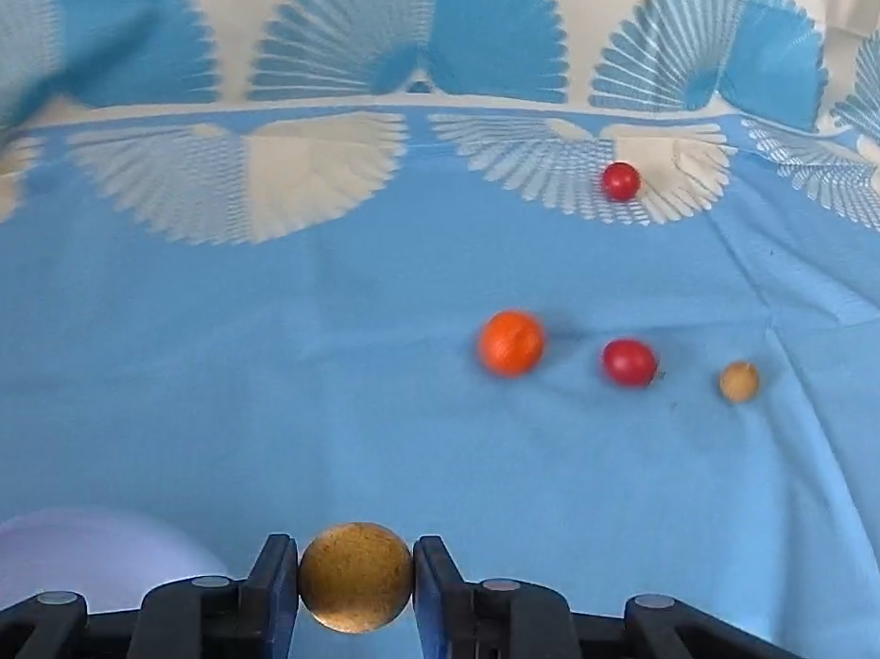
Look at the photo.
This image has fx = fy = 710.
### If the photo were flipped vertically, which side would the small red cherry tomato at pixel [622, 182] be on, right or left?
(a) left (b) right
(b)

### Suppose the frame were flipped horizontally; would the tan round fruit at pixel [738, 380] then be leftward of the small orange tangerine at pixel [511, 343]?
(a) yes (b) no
(a)

### After releasing the tan round fruit at pixel [738, 380], which way in the camera image should the wrist move to get to the small orange tangerine at pixel [511, 343], left or right?
(a) right (b) left
(b)

### Which direction, left or right, would you tug the pale lavender plastic bowl at pixel [48, 555] to get it farther from the middle of the image?
(a) left (b) right
(a)

